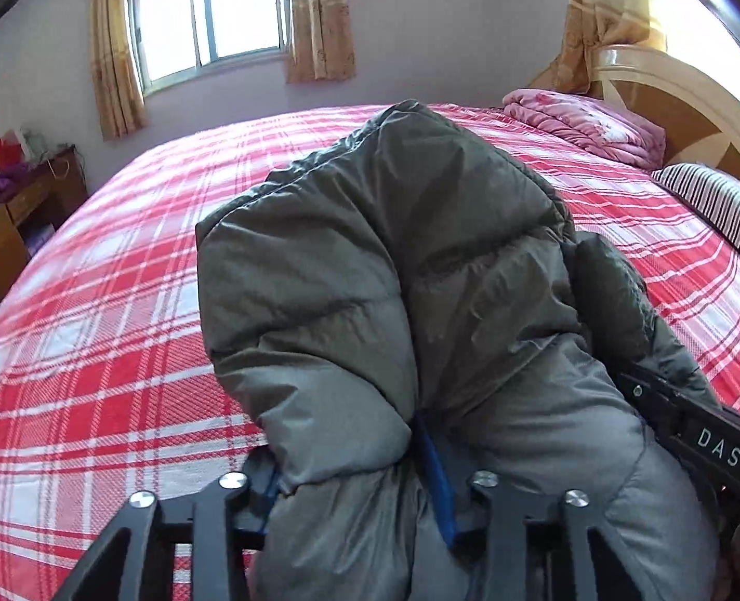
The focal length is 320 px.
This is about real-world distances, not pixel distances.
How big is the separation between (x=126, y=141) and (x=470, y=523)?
236.0 cm

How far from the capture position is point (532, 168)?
1.576ft

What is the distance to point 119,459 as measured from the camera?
127 mm

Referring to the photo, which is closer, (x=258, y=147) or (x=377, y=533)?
(x=377, y=533)

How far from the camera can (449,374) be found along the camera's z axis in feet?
0.380

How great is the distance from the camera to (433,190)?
0.124m

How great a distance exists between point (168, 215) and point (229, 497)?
16.73 inches

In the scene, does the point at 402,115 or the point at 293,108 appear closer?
the point at 402,115

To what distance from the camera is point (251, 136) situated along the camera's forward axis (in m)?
0.721

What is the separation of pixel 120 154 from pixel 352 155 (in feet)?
7.472

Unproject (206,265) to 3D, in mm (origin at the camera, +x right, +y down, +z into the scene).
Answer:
(-63, -15, 112)

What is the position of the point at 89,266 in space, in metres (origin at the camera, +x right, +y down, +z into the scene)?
(-0.349, -0.056, 0.286)

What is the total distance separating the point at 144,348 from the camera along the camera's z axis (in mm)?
194

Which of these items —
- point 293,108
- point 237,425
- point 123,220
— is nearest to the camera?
point 237,425

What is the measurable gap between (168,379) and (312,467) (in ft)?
0.488

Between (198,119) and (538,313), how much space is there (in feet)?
7.084

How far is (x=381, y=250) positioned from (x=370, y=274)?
0.43 inches

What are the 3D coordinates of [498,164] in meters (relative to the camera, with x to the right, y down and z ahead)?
(0.059, -0.064, 0.130)

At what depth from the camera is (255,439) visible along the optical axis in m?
0.145

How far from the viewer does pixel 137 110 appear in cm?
128.8

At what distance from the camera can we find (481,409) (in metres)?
0.109

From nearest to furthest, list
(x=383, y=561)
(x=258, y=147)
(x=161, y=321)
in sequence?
(x=383, y=561) → (x=161, y=321) → (x=258, y=147)

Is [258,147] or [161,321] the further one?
[258,147]
